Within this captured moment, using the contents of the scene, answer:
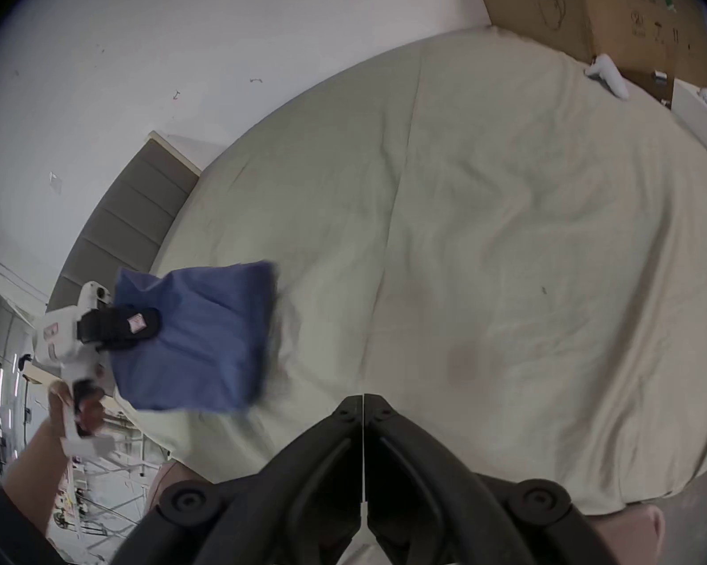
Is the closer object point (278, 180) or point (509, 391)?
point (509, 391)

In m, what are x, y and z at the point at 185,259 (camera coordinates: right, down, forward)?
(-0.417, -0.062, 0.536)

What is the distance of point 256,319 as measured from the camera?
25.8cm

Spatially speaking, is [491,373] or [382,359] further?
[382,359]

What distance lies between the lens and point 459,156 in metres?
0.242

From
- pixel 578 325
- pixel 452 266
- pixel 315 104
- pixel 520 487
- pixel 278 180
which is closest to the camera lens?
pixel 520 487

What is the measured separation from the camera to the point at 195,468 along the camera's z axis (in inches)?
9.11

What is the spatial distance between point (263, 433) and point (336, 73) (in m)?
1.111

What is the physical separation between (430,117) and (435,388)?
35.0cm

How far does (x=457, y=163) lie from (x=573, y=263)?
15.8 centimetres

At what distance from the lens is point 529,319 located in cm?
14.6

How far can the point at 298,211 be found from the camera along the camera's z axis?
0.340 meters

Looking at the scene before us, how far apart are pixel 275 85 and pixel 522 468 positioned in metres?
1.239

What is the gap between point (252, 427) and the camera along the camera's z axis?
0.714ft

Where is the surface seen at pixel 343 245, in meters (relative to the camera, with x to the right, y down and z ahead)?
(-0.010, -0.039, 0.263)

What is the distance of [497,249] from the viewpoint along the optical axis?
0.589 feet

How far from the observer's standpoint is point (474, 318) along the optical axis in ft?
0.550

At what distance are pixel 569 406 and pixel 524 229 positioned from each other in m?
0.139

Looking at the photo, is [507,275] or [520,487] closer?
[520,487]

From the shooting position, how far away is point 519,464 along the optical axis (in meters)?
0.107

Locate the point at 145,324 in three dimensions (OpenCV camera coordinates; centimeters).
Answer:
(-25.2, 4.8, 23.5)

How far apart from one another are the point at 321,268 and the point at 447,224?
0.439ft

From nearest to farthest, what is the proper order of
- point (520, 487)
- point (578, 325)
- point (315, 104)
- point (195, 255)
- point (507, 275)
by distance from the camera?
point (520, 487) < point (578, 325) < point (507, 275) < point (195, 255) < point (315, 104)
